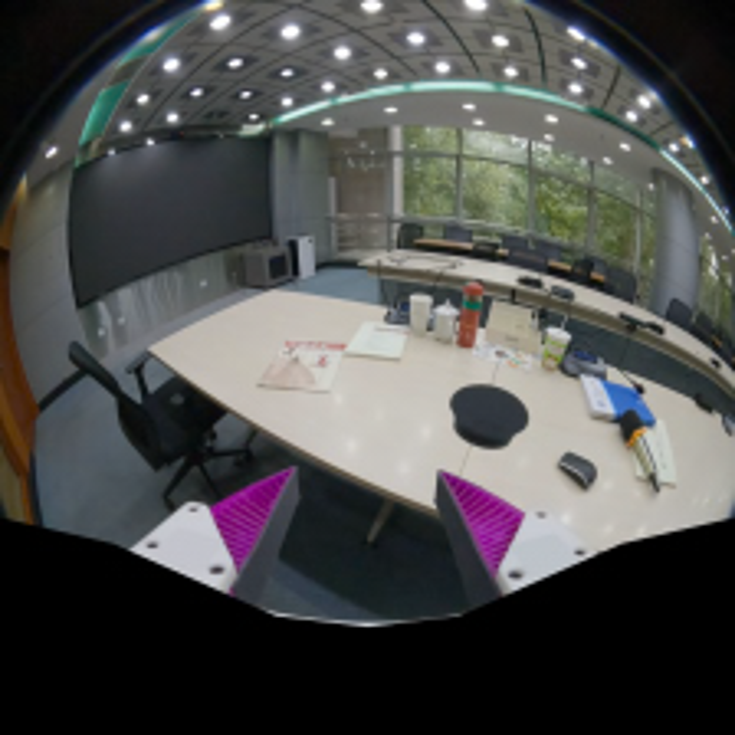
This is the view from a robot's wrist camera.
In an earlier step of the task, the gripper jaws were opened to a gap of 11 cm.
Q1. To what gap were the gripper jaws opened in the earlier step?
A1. The gripper jaws were opened to a gap of 11 cm.

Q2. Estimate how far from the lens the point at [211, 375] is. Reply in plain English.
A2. 82.5 cm, roughly.

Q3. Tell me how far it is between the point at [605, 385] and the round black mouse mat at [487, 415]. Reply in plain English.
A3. They're about 50.0 cm apart.

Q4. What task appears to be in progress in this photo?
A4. A gripper with two open jaws appears to be approaching a table with assorted objects on it, although the exact task is not clear.

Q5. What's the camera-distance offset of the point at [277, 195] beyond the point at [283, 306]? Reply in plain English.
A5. The point at [277, 195] is 280.5 cm farther back.

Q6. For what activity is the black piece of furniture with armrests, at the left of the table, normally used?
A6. Sitting

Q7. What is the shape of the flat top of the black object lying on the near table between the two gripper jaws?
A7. Roughly circular

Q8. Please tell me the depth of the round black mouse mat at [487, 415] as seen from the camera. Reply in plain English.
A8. 65.6 cm or so.

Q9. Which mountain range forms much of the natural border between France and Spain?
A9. The Pyrenees form much of the natural border between France and Spain.

